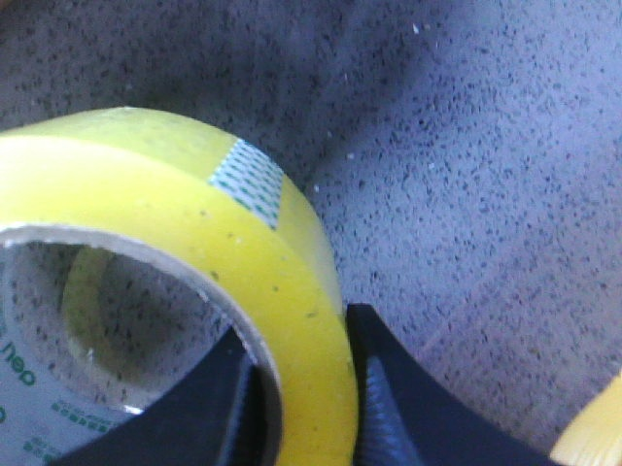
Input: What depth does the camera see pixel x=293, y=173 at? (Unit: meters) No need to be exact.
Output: 0.19 m.
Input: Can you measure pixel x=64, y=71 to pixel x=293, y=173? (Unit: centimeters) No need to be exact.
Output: 9 cm.
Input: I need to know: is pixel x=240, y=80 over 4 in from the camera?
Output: Yes.
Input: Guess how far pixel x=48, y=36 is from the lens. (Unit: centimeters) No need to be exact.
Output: 18 cm.
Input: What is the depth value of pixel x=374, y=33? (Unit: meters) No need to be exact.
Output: 0.20 m.
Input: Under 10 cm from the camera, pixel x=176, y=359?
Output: No.
